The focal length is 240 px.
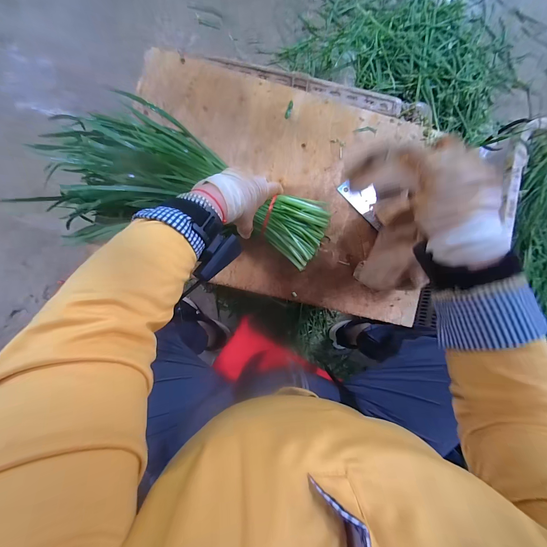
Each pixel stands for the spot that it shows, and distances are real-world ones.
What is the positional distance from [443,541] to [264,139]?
53.7 cm

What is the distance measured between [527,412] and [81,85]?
1.263 meters

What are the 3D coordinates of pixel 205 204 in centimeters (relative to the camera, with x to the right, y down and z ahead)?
(-7.7, -7.9, 27.3)

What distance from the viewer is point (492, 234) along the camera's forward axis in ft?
0.763

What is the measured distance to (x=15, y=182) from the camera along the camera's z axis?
2.525ft

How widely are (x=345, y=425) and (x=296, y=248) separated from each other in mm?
251

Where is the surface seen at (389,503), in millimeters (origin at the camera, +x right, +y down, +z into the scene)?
(77, 153, 162)

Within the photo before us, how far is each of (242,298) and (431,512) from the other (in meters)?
0.671

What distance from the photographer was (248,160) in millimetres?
457

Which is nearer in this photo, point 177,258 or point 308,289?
point 177,258

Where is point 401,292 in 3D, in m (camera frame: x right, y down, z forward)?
(0.248, 0.037, 0.474)

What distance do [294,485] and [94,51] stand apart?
1.227 metres

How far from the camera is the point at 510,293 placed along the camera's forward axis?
24.7cm

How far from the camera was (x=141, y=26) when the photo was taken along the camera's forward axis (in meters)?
0.819

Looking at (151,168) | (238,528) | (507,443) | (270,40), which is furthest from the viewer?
(270,40)

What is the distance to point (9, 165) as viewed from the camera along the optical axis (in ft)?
2.543

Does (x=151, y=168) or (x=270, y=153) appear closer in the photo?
(x=151, y=168)

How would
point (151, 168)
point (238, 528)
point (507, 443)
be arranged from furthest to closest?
point (151, 168), point (507, 443), point (238, 528)

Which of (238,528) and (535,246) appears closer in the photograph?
(238,528)

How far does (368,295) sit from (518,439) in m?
0.271

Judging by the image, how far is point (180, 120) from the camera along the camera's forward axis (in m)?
0.450

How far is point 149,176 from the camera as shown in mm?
357

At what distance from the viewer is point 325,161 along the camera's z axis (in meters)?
0.470
